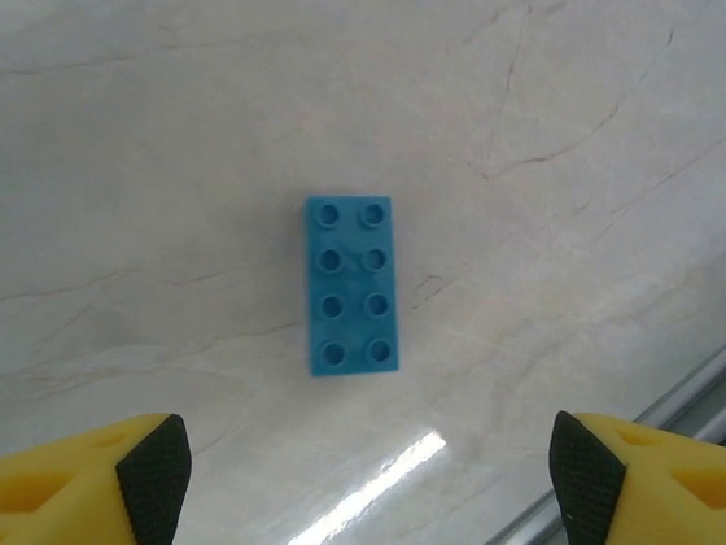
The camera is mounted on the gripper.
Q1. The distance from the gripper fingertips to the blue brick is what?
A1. roughly 9.0 cm

